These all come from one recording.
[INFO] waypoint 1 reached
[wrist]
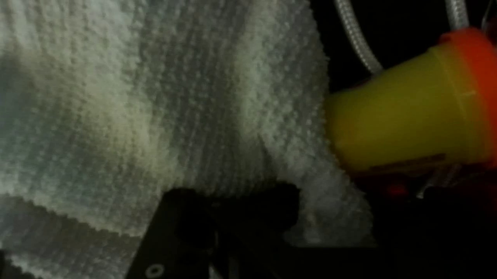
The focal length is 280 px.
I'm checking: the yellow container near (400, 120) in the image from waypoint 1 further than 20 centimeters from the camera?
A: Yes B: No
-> B
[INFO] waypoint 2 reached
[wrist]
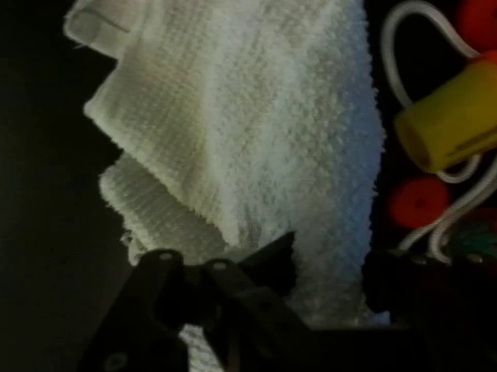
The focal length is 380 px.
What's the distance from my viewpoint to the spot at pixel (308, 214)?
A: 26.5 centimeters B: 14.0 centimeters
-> B
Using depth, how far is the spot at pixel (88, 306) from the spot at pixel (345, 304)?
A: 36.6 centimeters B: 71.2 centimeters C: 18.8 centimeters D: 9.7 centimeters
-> C
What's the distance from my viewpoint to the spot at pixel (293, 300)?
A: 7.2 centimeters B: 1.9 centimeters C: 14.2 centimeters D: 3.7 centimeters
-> C
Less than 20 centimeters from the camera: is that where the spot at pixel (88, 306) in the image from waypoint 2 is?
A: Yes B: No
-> B
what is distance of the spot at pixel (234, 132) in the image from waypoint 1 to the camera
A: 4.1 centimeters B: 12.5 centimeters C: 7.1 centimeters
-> B
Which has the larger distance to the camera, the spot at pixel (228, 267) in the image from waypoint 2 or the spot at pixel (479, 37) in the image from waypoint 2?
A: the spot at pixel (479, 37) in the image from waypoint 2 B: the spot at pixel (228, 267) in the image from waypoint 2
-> A
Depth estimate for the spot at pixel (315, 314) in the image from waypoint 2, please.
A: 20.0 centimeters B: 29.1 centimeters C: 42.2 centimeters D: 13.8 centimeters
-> D
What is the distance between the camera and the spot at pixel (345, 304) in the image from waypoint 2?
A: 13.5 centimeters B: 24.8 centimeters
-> A
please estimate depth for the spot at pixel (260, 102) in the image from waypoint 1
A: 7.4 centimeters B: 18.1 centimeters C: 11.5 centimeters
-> C
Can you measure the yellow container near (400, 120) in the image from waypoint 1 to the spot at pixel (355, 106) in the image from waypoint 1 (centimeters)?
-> 1.7 centimeters
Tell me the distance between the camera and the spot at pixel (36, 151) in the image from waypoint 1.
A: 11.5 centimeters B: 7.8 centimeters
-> A
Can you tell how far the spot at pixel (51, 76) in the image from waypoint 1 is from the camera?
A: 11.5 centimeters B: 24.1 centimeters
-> A
